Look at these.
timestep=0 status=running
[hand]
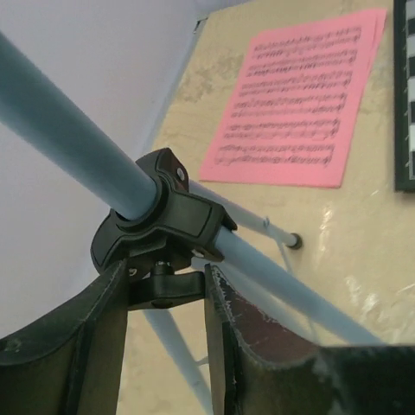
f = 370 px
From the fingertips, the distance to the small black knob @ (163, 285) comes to 0.006 meters.
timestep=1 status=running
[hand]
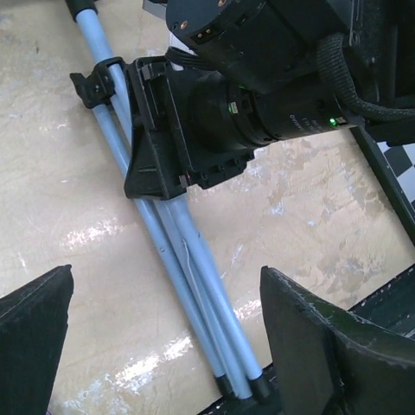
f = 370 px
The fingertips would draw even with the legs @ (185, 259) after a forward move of 0.107 meters.
